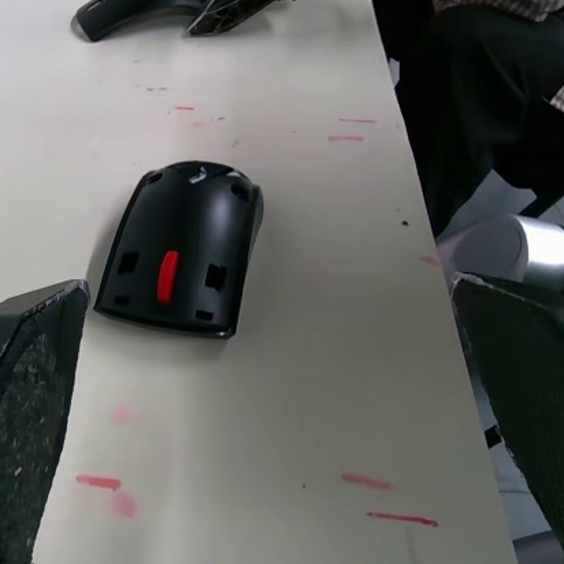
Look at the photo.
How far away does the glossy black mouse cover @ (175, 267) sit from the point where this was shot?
21.2 centimeters
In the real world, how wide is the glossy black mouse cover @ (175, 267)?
5.8 centimeters
